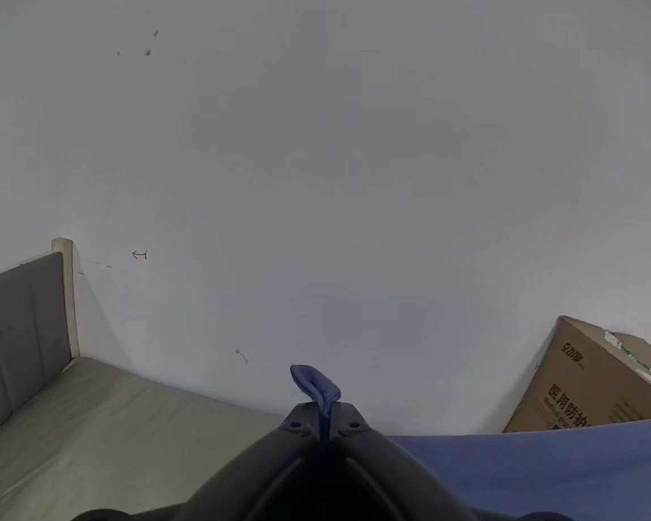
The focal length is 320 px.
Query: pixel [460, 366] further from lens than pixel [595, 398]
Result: yes
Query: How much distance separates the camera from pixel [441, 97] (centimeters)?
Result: Close to 68.1 cm.
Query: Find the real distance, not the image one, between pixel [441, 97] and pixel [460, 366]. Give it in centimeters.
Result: It comes to 73.5 cm.
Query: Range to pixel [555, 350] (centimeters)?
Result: I'd say 80.4 cm.
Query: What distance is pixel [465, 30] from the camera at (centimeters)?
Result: Pixel [465, 30] sits about 63.3 cm away.
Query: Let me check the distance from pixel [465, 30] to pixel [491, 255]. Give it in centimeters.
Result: Looks like 59.8 cm.
